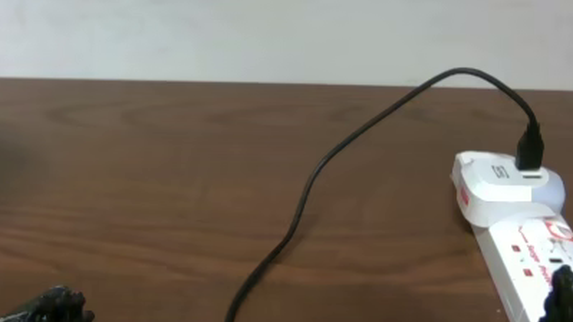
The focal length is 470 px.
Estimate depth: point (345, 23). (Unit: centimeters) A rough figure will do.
Estimated at 57 cm.
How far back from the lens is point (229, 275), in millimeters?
331 mm.
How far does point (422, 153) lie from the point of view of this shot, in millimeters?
Roughly 468 mm from the viewpoint.
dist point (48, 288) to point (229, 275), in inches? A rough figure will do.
5 in or so.
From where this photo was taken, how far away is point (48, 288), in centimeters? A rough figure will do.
Around 32 cm.
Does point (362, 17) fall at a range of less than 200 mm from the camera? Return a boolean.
False
